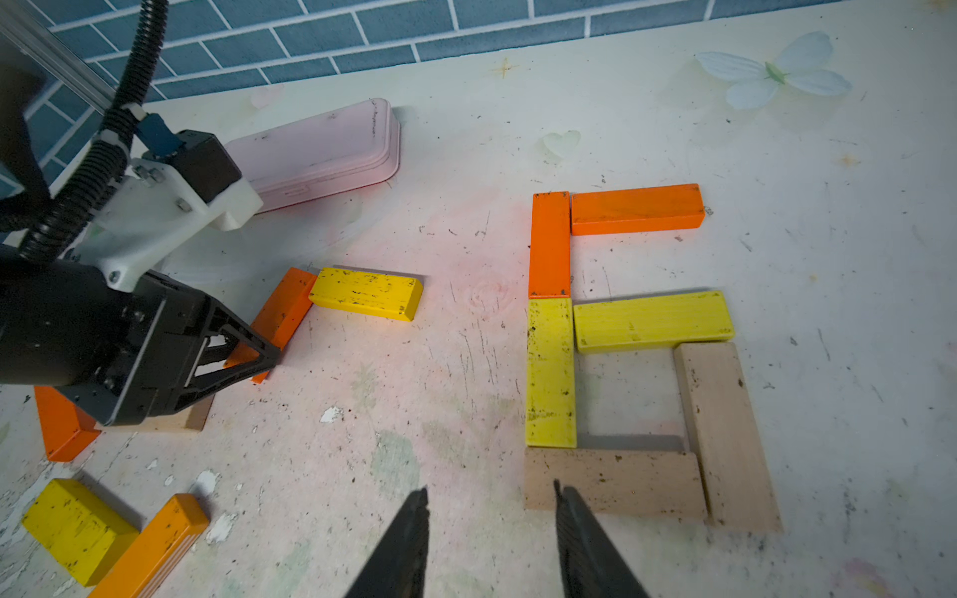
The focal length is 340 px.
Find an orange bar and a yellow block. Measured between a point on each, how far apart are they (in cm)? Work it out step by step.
Orange bar: at (659, 208), depth ≈ 24.4 cm
Yellow block: at (646, 322), depth ≈ 21.1 cm
Offset in the image plane ≈ 8.0 cm
Depth offset = 24.4 - 21.1 = 3.3 cm
Distance = √(offset in the image plane² + depth offset²) = √(8.0² + 3.3²) = 8.7 cm
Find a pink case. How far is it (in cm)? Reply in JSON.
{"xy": [334, 152], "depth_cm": 32.1}
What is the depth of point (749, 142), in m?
0.269
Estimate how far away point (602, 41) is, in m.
0.364
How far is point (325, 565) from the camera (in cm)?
20.2
